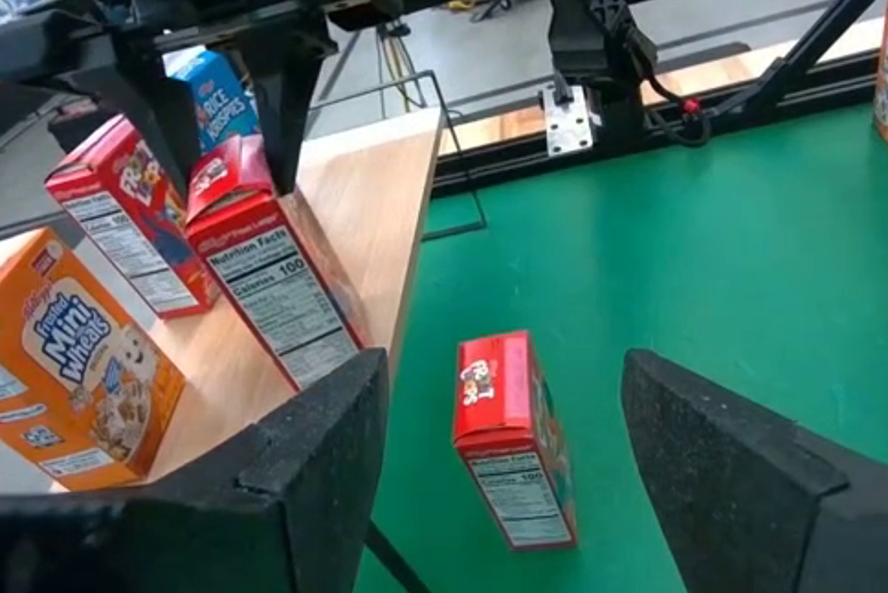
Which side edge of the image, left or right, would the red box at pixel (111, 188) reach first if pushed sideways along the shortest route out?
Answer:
left
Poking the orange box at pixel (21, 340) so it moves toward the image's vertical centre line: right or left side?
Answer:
left
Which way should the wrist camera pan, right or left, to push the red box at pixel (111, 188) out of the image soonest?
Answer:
right
